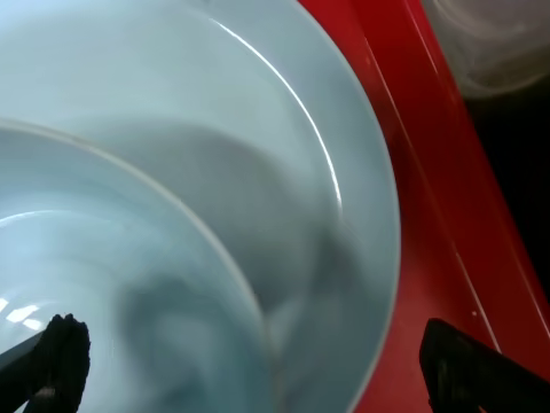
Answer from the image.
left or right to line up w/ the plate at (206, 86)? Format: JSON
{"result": "left"}
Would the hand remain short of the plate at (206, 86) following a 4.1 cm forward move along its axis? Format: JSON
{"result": true}
